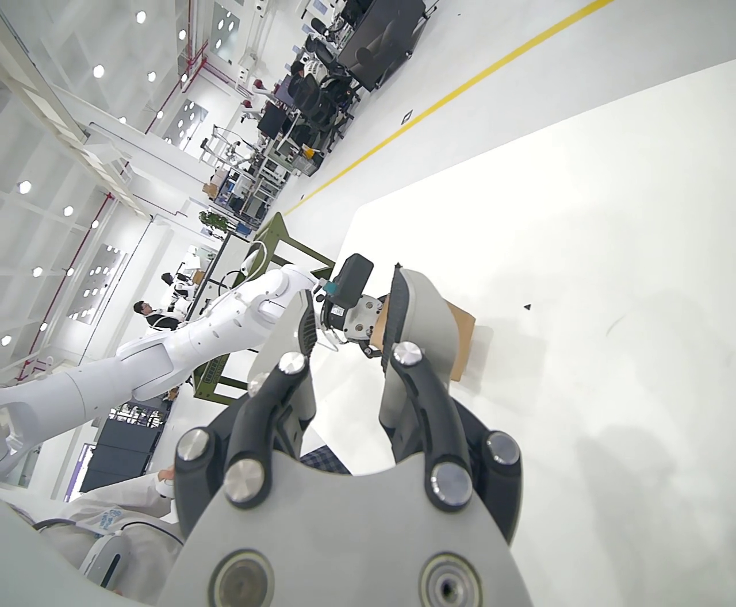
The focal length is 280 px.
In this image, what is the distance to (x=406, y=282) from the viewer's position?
0.346 feet

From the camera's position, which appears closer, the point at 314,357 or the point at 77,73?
the point at 314,357

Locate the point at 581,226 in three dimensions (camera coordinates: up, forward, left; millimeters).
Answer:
(73, 301, -255)

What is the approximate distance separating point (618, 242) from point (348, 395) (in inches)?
18.76

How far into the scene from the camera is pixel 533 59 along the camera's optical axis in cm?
135.2

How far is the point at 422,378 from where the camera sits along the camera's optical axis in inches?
3.12

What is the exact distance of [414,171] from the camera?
1.86 meters

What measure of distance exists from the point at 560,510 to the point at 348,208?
8.425 feet

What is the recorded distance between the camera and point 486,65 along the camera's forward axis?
5.414 feet

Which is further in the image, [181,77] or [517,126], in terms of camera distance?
[181,77]

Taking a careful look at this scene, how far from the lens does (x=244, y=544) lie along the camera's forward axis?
4.7 centimetres

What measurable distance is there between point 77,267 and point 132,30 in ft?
15.14

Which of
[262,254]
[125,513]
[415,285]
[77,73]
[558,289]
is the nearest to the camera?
[415,285]

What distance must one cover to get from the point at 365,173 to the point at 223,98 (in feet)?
17.41

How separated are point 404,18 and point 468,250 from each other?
3.27 m

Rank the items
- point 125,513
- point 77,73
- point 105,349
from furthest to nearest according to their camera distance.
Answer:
point 105,349
point 77,73
point 125,513

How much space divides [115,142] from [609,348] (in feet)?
23.19

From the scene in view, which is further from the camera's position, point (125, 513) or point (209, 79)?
point (209, 79)

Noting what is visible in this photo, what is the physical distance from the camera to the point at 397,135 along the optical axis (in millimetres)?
2286

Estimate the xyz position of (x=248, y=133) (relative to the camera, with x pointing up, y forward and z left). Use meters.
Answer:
(3.043, 5.195, 2.160)

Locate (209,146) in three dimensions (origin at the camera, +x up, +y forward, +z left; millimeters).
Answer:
(2948, 5492, 3110)

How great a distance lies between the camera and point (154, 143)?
16.306 ft

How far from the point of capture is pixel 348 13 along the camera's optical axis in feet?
8.14
